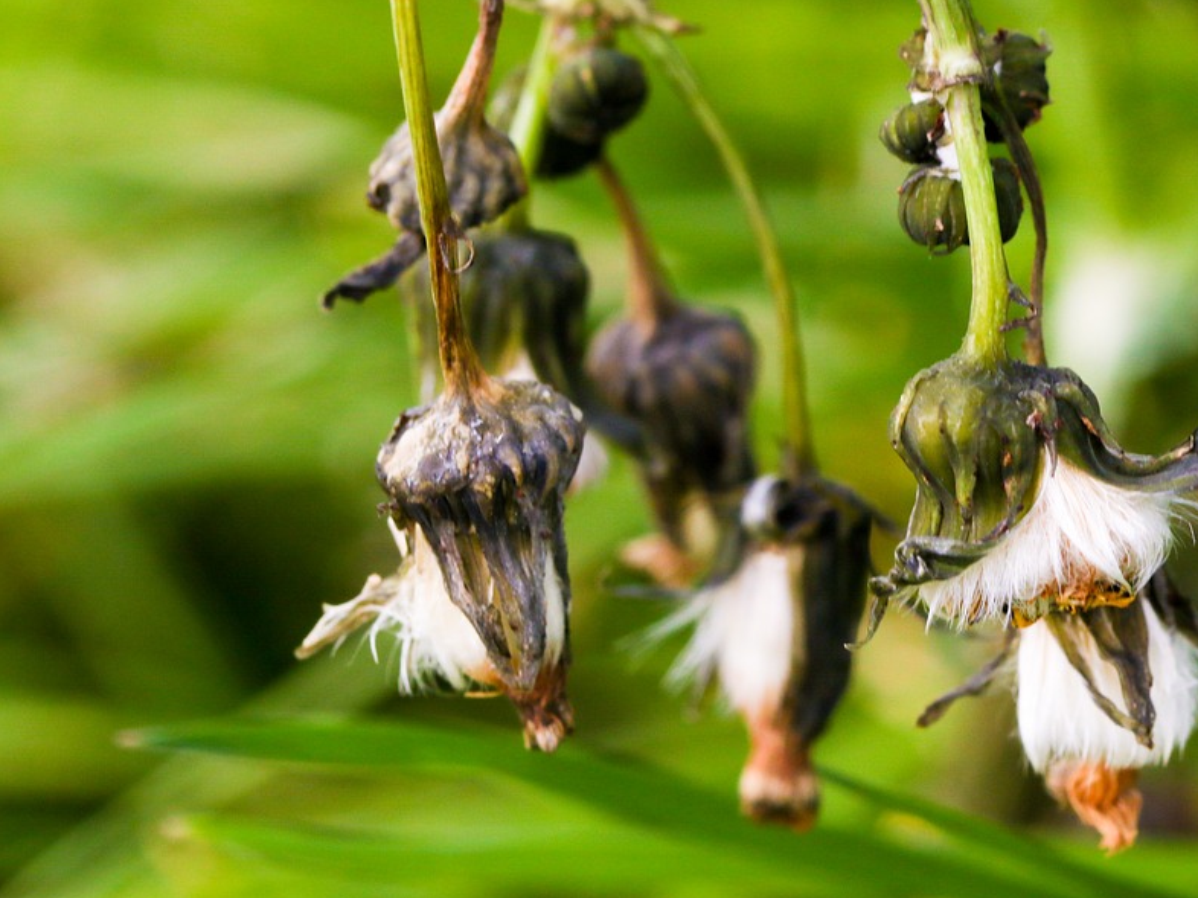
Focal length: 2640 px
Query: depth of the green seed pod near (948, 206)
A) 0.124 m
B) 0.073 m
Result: A
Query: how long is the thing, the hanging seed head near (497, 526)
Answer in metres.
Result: 0.017 m
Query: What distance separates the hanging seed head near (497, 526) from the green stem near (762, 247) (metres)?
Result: 0.024 m
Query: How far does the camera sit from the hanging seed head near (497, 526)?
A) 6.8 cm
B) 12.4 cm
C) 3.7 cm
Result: B
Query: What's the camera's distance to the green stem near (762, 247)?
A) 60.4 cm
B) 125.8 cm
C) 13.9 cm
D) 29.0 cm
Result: C
